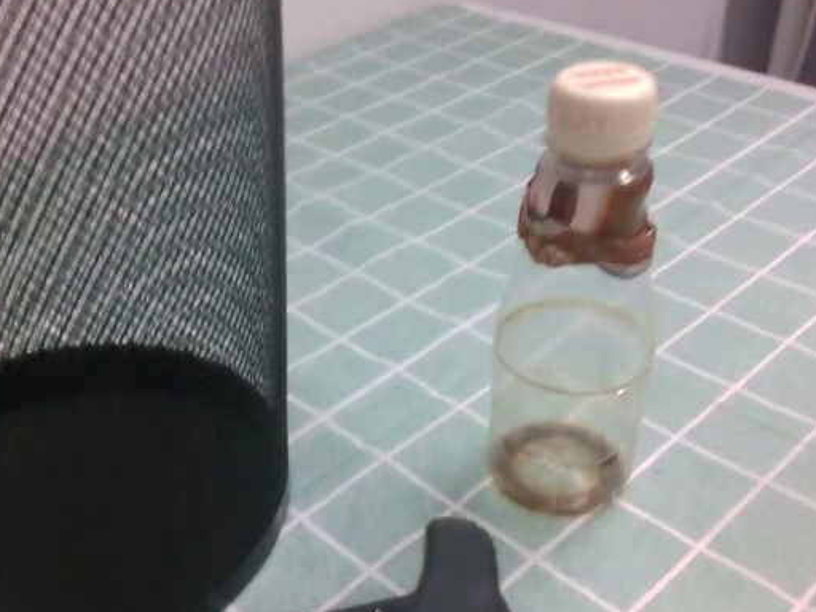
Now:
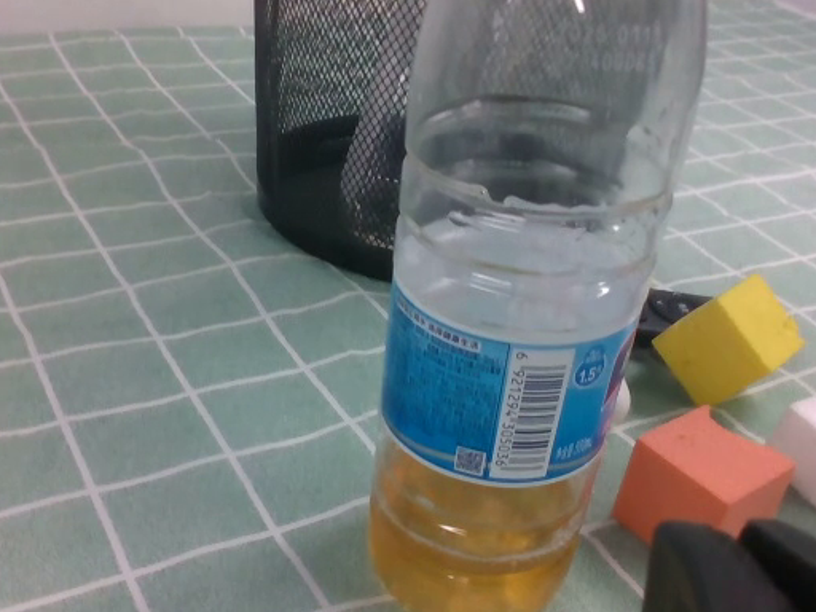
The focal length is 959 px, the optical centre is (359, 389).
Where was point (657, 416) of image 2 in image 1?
out of view
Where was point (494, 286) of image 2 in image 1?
out of view
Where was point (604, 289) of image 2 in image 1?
out of view
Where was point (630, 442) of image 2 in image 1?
out of view
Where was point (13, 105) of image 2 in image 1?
out of view
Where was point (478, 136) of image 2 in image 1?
out of view
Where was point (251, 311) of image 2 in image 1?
out of view
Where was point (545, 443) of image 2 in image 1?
out of view
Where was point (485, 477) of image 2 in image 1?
out of view
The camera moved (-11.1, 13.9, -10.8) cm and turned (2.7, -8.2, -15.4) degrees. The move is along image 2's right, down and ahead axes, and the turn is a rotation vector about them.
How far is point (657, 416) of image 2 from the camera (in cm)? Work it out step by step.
In image 1: out of view, so can't triangulate
Depth by eye ≈ 37.5 cm
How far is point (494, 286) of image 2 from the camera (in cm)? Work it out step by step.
In image 1: out of view, so can't triangulate
Depth by eye ≈ 21.2 cm
